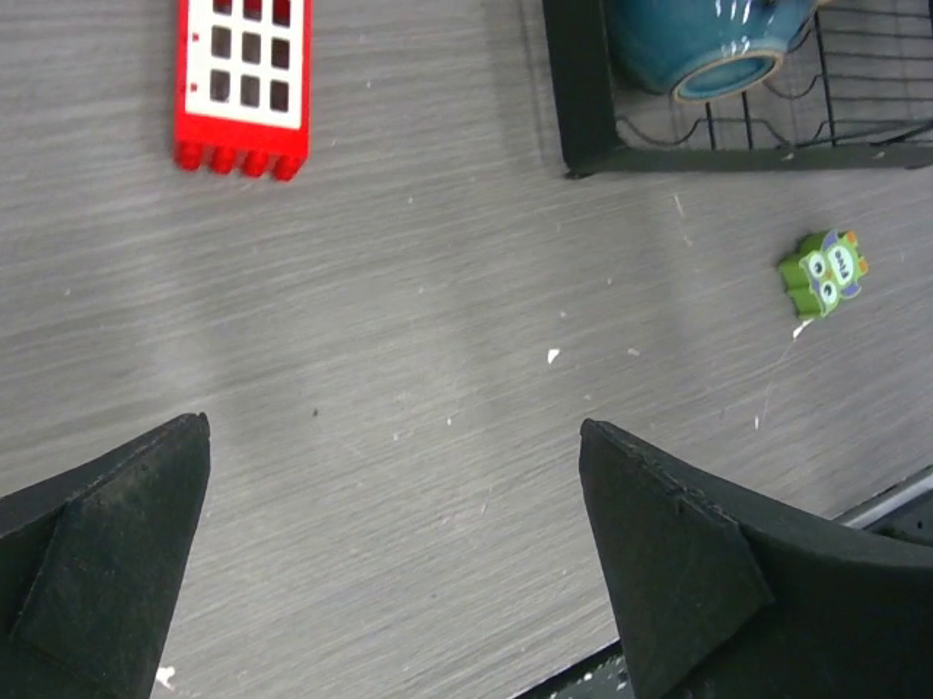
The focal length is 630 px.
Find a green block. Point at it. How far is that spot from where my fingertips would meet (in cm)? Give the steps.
Where the fingertips would meet: pixel (392, 429), depth ≈ 14.9 cm
Green block: pixel (822, 270), depth ≈ 47.0 cm
Forward = object depth - fingertip depth = 47.0 - 14.9 = 32.1 cm
Right of the fingertips ≈ 31.8 cm
Down from the fingertips ≈ -8.1 cm
Straight-line distance = √(forward² + right² + down²) = √(32.1² + 31.8² + (-8.1)²) = 45.9 cm
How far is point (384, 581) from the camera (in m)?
0.351
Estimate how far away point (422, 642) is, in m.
0.357
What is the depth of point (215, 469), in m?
0.320
